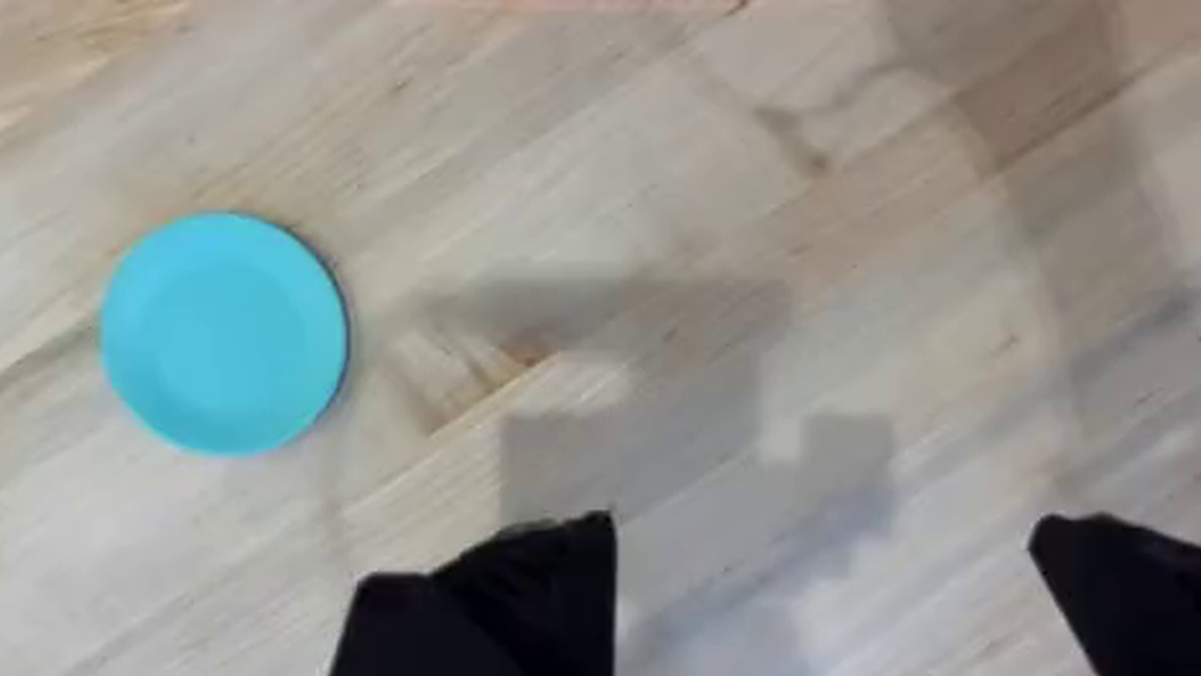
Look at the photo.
> Tell me if the cyan-blue plate at x=223, y=309 would slide into a 50 mm opening without touching the sides.
(A) Yes
(B) No
(B)
> how far away is the cyan-blue plate at x=223, y=309 from the camera in this shot
(A) 446 mm
(B) 881 mm
(A)
